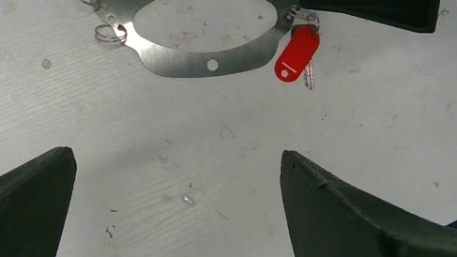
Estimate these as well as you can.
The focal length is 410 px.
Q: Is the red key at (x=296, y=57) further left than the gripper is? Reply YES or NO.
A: NO
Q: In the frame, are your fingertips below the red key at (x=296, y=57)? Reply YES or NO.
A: YES
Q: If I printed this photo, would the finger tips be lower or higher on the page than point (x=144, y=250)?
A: higher
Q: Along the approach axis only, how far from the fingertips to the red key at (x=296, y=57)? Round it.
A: ~16 cm
